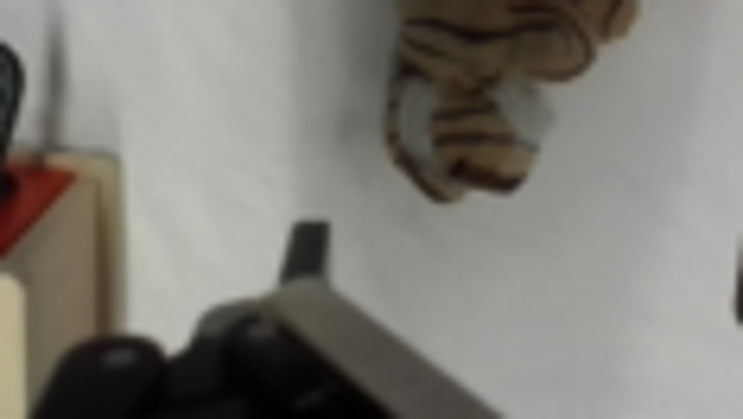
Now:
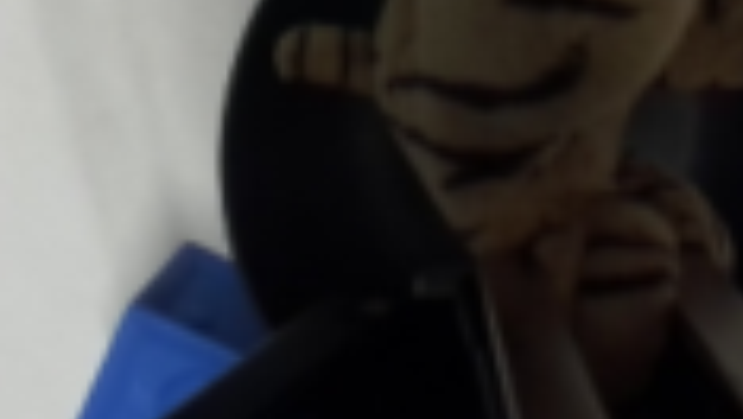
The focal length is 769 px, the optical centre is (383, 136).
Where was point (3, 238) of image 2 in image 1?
out of view
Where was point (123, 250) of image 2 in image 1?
out of view
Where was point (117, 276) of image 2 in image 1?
out of view
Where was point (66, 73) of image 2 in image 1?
out of view
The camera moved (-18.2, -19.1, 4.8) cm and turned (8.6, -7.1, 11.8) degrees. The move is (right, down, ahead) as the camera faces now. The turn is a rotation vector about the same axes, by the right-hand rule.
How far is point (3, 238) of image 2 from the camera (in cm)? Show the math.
In image 1: out of view, so can't triangulate
Estimated depth ≈ 26.3 cm
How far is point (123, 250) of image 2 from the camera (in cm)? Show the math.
In image 1: out of view, so can't triangulate
Estimated depth ≈ 26.1 cm
